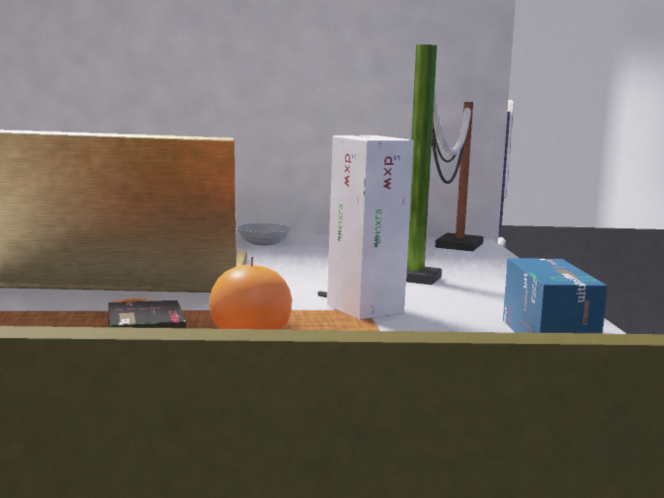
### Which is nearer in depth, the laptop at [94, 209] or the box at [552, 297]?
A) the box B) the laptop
A

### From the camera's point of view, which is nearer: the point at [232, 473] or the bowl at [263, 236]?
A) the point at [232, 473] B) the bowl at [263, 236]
A

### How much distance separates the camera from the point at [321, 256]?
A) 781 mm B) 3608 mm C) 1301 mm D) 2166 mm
C

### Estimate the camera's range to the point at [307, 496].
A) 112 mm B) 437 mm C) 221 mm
B

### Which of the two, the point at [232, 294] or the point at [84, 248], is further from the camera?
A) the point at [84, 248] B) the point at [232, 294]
A

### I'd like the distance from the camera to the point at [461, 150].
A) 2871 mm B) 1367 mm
B

